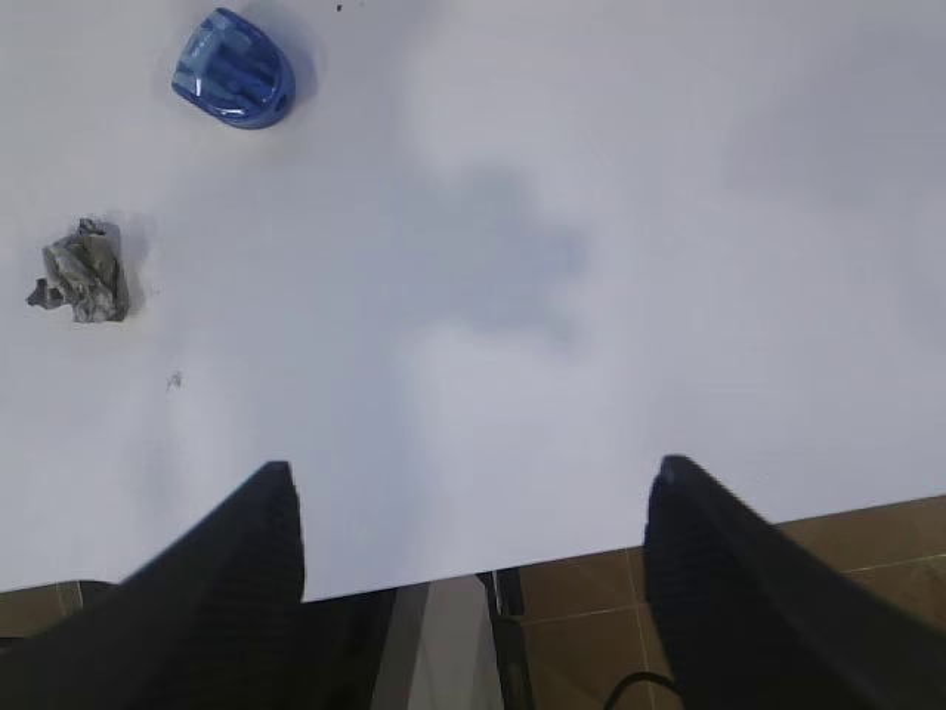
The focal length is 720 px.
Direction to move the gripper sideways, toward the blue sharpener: left.
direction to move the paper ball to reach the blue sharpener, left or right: right
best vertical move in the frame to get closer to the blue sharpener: up
